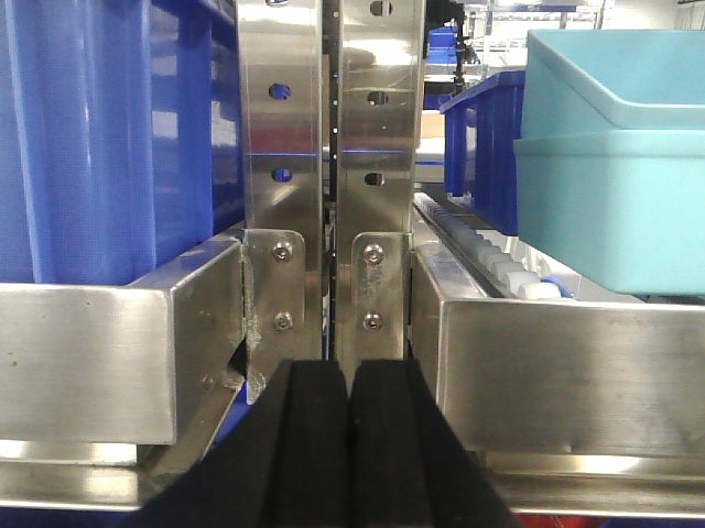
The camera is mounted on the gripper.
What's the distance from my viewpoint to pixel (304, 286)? 349 millimeters
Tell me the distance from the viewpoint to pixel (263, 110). 321 millimeters
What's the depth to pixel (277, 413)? 93 millimeters
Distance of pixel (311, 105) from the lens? 315 millimeters
